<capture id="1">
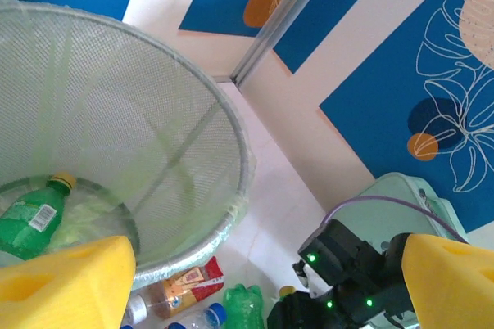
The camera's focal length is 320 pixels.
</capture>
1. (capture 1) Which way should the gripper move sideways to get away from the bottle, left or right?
right
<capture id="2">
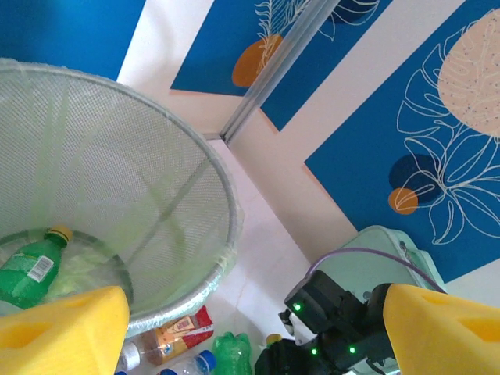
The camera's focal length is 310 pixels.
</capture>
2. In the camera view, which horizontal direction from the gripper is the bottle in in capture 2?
left
